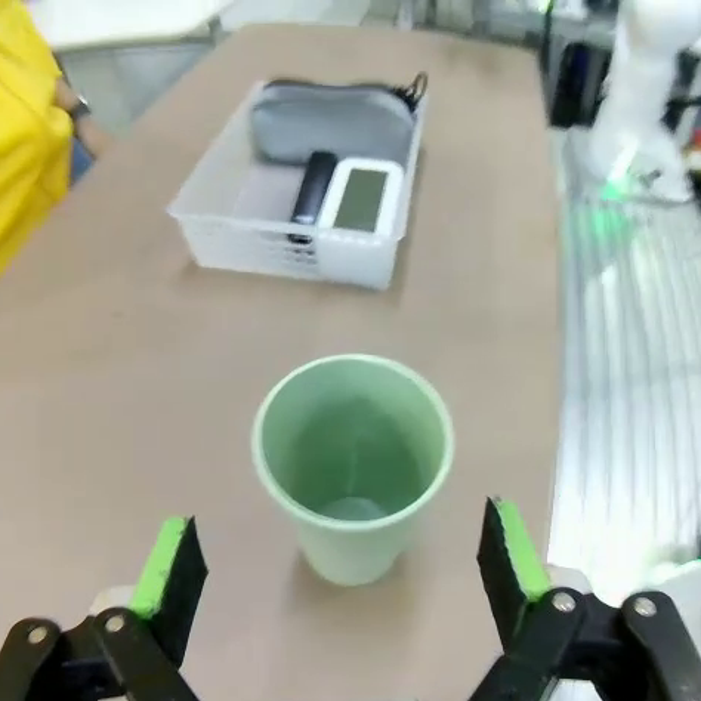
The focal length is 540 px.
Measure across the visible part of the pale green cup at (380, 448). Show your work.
Real span: about 8.7 cm
Opposite edges: (280, 507), (447, 410)
Span in the image = sqrt((447 - 280)^2 + (507 - 410)^2) = 193 px
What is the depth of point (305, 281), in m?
0.512
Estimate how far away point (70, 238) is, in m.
0.585
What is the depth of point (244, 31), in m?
0.947
